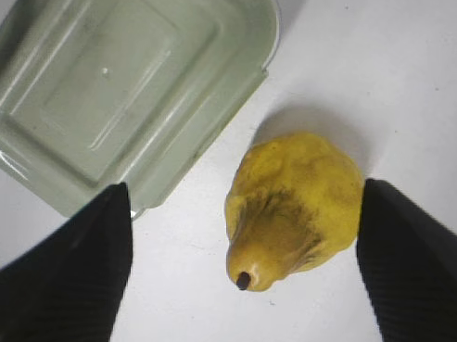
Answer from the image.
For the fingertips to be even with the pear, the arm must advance 7 centimeters.
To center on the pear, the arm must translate right.
